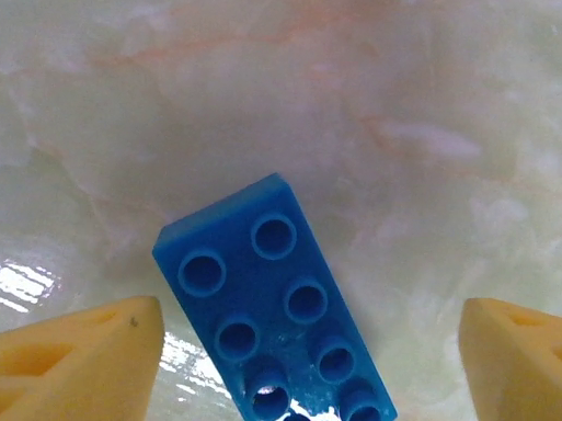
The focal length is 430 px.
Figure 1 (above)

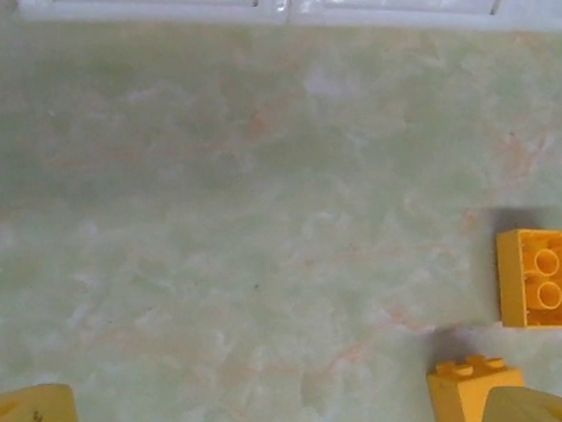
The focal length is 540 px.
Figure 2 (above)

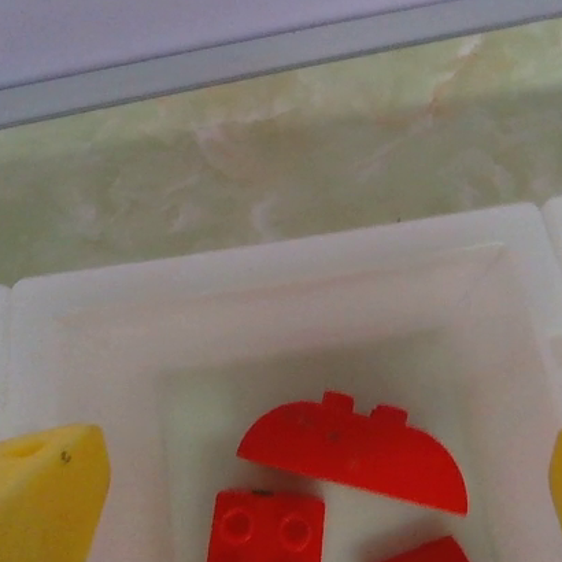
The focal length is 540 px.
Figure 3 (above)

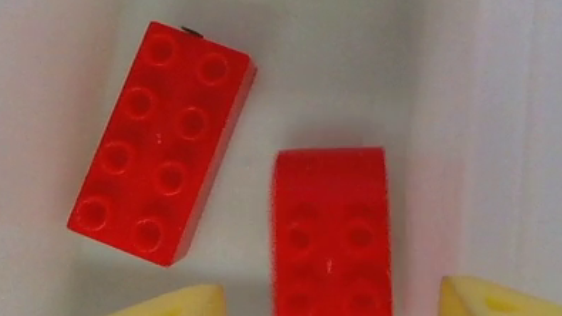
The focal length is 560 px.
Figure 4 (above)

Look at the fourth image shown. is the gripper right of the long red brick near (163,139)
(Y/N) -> Y
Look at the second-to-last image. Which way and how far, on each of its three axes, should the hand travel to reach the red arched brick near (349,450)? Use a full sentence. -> Seen from the gripper's frame, the fingertips reach the red arched brick near (349,450) by moving 1 cm right, 5 cm down and 3 cm forward.
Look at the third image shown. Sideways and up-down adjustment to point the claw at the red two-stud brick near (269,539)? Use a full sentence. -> In the plane normal to the approach direction, the tool must move to align with the red two-stud brick near (269,539) by 2 cm left and 7 cm down.
